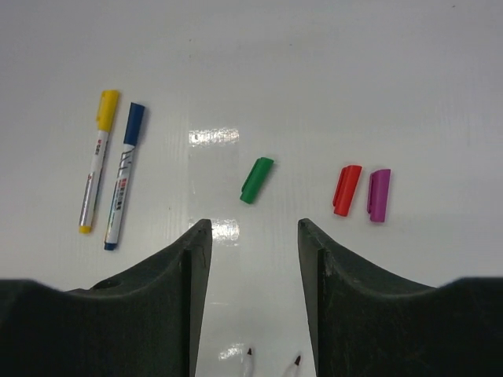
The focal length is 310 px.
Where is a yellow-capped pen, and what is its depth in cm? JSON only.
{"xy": [108, 100], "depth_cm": 29.4}
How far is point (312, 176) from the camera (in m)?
0.257
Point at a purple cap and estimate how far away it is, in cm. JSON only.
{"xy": [380, 178], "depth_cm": 23.7}
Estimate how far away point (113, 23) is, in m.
0.314
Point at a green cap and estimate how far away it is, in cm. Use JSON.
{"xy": [261, 169], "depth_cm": 25.8}
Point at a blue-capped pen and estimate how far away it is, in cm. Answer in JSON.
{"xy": [137, 110], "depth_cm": 28.7}
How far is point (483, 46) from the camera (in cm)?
24.0
